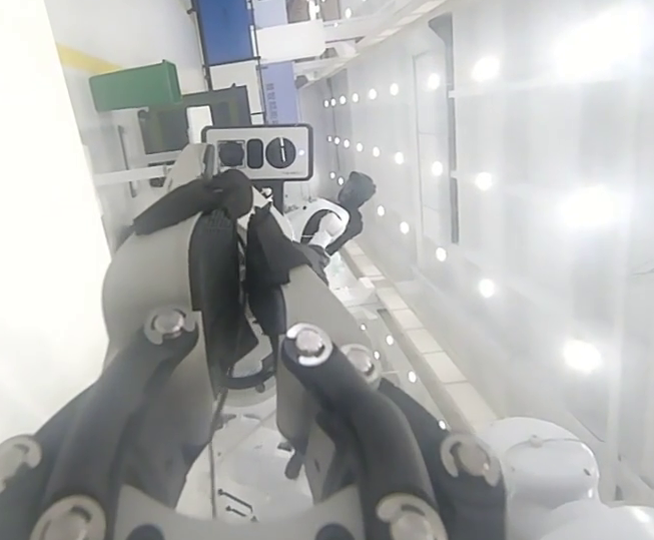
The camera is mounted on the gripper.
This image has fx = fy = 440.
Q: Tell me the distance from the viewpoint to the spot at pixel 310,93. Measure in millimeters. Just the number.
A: 6503
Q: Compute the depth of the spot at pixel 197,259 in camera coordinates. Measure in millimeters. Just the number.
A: 105
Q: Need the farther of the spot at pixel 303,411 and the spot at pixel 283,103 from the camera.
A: spot at pixel 283,103
